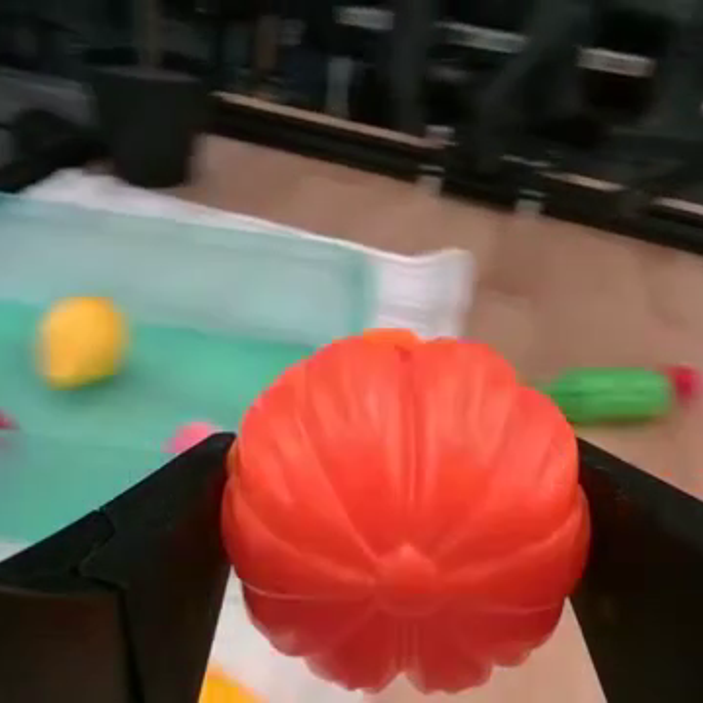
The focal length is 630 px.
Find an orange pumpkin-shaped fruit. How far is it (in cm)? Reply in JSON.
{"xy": [407, 506], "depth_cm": 7.2}
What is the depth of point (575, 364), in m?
0.432
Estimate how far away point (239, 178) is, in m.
0.614
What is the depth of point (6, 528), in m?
0.246
